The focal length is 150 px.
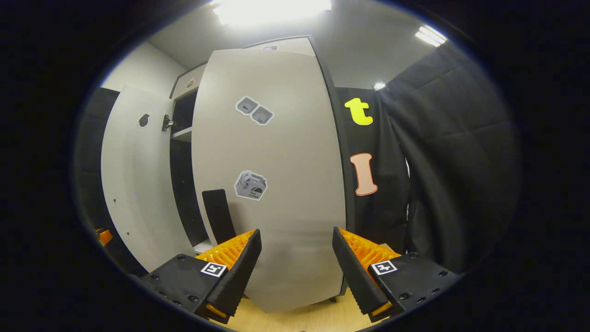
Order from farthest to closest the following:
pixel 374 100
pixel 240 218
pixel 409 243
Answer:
1. pixel 374 100
2. pixel 409 243
3. pixel 240 218

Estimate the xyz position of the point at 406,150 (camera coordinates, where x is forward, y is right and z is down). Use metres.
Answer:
(0.805, 0.770, -0.150)

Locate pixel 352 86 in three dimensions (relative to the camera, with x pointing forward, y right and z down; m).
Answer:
(1.054, 0.510, -0.848)

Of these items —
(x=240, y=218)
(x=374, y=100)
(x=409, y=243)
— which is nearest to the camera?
(x=240, y=218)

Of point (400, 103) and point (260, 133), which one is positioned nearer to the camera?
point (260, 133)

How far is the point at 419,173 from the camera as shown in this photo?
27.02 inches

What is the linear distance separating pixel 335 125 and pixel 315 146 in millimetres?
66

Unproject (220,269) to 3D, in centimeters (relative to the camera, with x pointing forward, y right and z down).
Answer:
(6.0, -4.6, 6.8)

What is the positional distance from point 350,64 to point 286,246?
1687mm

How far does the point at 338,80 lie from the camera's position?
1064mm

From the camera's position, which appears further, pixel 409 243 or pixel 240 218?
pixel 409 243

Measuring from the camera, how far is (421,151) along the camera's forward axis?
0.660 m

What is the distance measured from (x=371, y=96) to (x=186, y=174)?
142.7 cm

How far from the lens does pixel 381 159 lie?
92.4cm

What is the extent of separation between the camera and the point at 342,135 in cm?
26.4

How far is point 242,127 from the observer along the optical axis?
0.254 m

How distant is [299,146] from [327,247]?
0.235m

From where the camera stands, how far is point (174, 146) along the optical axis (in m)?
0.362

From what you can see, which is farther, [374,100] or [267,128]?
[374,100]

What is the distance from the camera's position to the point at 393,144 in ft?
2.958

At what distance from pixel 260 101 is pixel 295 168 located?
16.6 cm

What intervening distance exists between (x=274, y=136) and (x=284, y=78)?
157 millimetres

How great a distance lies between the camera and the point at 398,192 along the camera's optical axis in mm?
839
